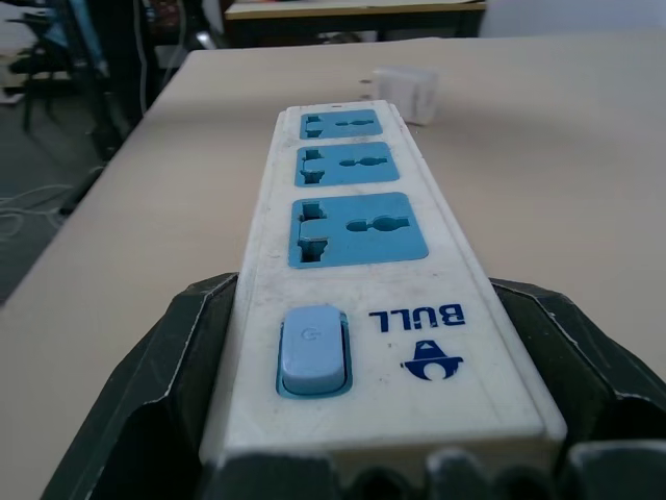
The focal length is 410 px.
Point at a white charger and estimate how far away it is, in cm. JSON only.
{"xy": [407, 90], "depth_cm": 30.8}
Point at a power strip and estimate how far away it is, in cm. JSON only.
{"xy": [359, 224], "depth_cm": 10.8}
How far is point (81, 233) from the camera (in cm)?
21.0
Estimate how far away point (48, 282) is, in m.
0.179
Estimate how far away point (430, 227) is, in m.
0.102
